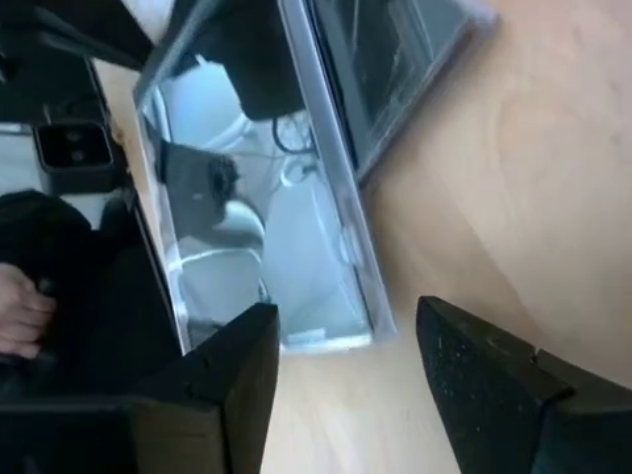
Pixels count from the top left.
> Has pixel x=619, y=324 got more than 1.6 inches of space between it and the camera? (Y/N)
Y
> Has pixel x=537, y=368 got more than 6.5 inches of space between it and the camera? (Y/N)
N
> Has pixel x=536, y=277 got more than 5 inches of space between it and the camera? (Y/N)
N
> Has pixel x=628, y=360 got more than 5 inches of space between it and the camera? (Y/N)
N
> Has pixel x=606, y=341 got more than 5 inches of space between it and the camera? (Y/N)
N
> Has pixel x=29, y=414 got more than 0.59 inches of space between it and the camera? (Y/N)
Y
